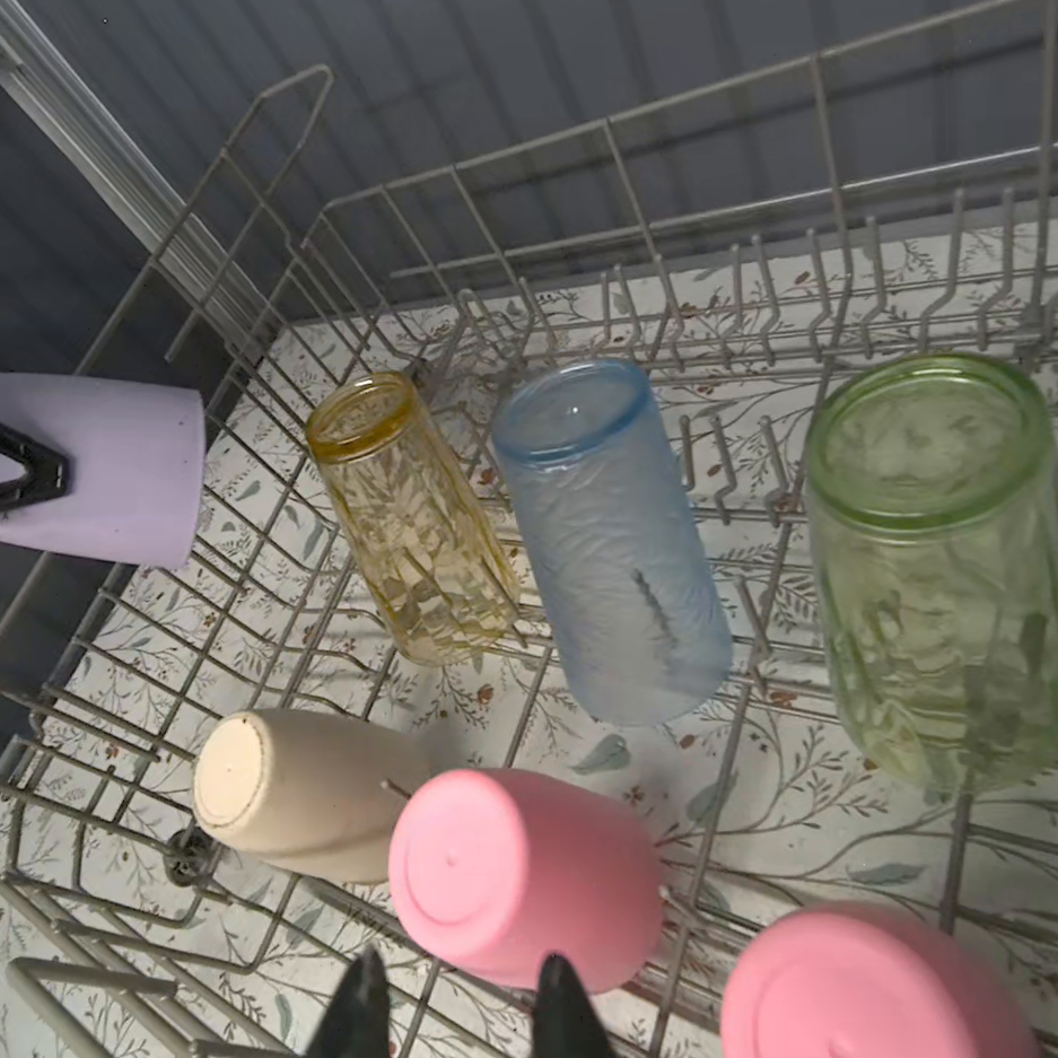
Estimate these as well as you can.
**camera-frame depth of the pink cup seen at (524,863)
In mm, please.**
About 246 mm.

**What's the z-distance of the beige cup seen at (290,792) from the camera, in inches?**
About 12.9 in.

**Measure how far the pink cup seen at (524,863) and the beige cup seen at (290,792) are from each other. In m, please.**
About 0.124 m.

